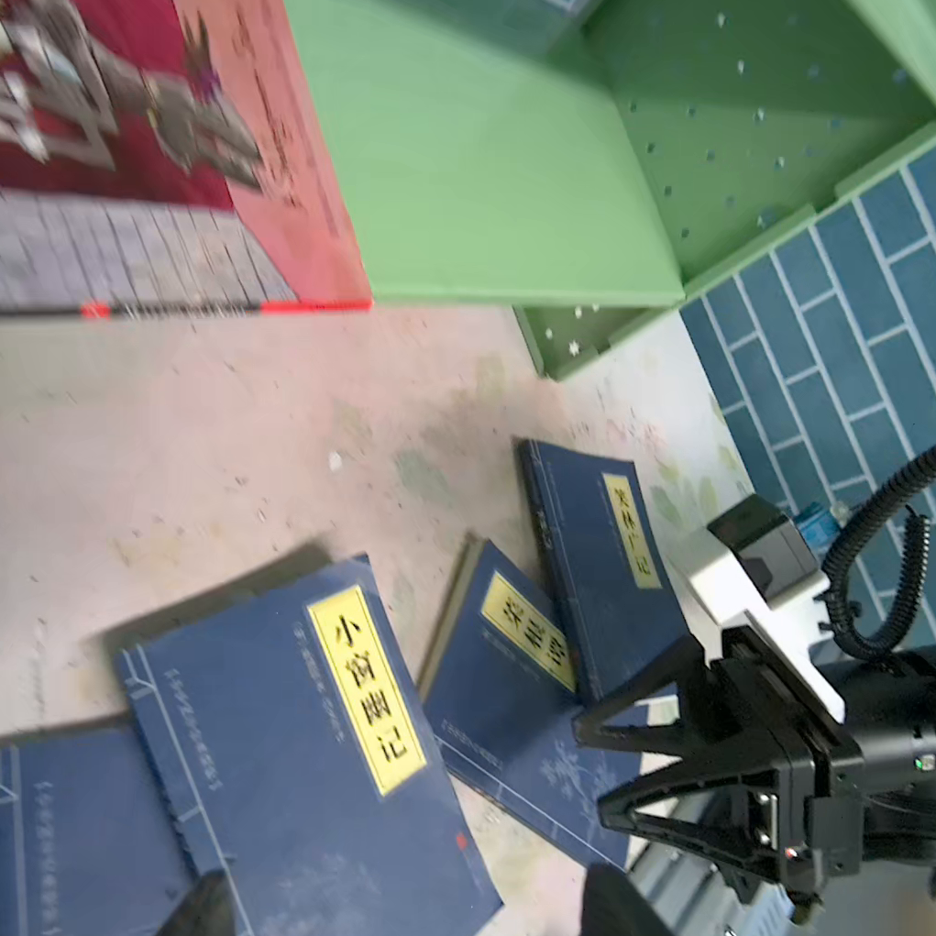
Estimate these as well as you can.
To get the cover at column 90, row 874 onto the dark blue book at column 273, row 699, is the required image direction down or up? up
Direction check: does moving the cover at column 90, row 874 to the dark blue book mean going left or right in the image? right
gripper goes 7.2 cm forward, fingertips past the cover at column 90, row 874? nope
